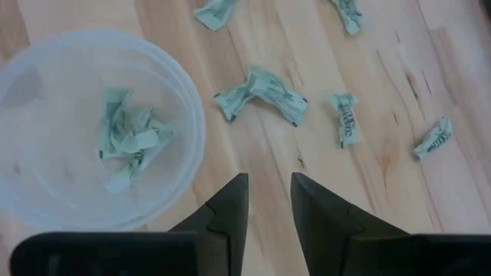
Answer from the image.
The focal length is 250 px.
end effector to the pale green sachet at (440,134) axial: 15 centimetres.
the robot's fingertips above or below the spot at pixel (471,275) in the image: Above.
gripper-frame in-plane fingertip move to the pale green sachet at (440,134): Right: 19 centimetres, then down: 3 centimetres.
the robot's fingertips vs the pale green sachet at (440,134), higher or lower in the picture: Lower.
